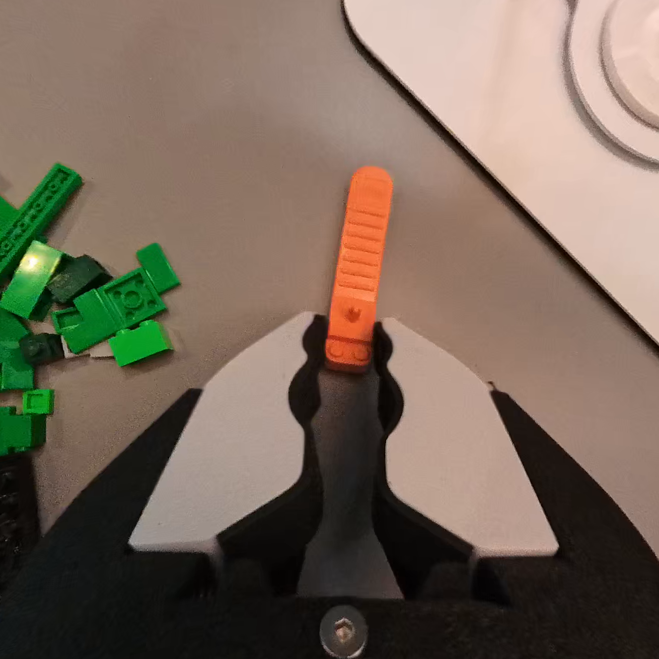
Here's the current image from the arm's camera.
<question>Estimate the camera's range to the orange brick separator seen at x=359, y=266. Report lengths in centimeters. Just the number.</question>
<answer>14.3</answer>
<question>Estimate the camera's range to the spot at pixel x=519, y=333. Report lengths in centimeters. Just the number.</question>
<answer>15.1</answer>
<question>Estimate the camera's range to the spot at pixel x=626, y=168. Report lengths in centimeters. Just the number.</question>
<answer>15.6</answer>
<question>Estimate the camera's range to the spot at pixel x=152, y=523. Report lengths in centimeters. Just the number.</question>
<answer>6.5</answer>
<question>Estimate the camera's range to the spot at pixel x=442, y=188. Report lengths in centimeters. Just the number.</question>
<answer>15.5</answer>
